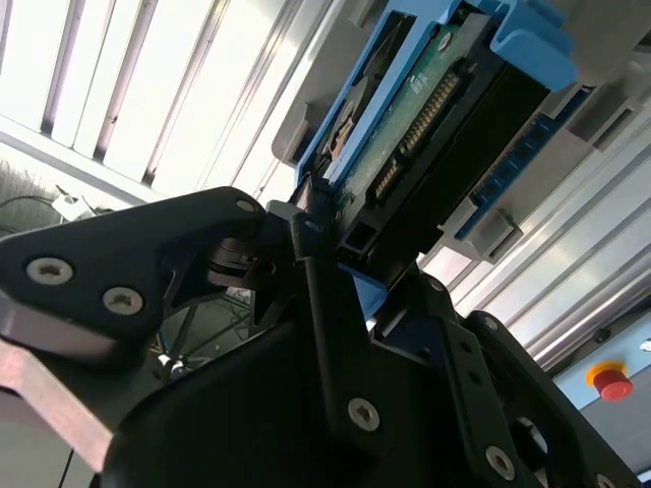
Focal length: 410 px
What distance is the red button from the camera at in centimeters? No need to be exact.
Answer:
about 37 cm
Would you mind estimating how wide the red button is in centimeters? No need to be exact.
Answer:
about 3 cm
